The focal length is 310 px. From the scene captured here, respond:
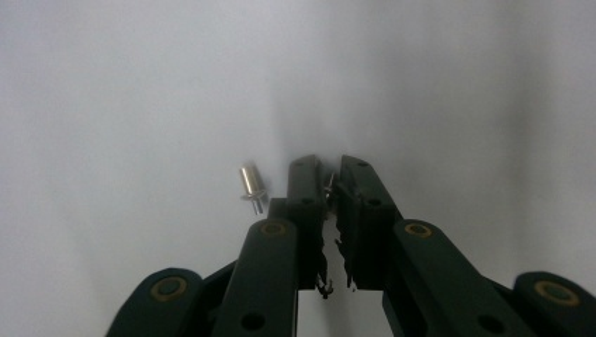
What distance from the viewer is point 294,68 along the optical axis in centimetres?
10.0

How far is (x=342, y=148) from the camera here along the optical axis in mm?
106

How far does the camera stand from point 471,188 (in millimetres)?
110

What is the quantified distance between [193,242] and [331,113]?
70 millimetres

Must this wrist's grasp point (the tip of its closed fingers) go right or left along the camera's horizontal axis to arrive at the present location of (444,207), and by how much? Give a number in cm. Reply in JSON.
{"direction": "right", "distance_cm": 4.5}

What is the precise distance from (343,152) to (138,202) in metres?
0.077

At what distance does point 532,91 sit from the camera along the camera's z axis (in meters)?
0.101

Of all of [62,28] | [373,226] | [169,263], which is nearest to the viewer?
[373,226]

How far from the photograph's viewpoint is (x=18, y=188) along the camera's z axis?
0.112 m

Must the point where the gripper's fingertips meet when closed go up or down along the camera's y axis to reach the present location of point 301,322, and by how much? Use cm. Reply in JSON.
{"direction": "down", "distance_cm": 5.6}

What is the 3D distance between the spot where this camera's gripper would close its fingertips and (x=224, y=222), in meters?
0.039

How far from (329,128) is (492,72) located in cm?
5.6

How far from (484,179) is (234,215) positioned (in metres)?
0.091

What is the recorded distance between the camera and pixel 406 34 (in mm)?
97

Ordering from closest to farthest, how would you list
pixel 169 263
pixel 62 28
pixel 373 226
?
pixel 373 226 < pixel 62 28 < pixel 169 263

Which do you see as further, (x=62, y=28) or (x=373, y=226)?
(x=62, y=28)

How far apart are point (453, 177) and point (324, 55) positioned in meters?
0.062

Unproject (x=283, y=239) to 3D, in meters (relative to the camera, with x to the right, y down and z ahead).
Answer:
(-0.003, 0.015, 0.063)

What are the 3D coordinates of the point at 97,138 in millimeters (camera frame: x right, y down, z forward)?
(-70, -10, 107)

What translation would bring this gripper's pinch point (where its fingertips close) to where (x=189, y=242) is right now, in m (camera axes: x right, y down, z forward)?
(-0.050, 0.022, 0.004)

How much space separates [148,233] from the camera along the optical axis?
115mm

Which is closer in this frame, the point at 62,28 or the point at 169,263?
the point at 62,28

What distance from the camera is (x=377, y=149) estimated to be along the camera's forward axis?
0.349ft

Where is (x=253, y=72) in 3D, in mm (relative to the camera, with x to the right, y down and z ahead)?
(-14, -32, 101)

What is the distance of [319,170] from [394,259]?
0.043 meters

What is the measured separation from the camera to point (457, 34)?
0.319 ft

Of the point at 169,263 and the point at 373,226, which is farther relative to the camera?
the point at 169,263
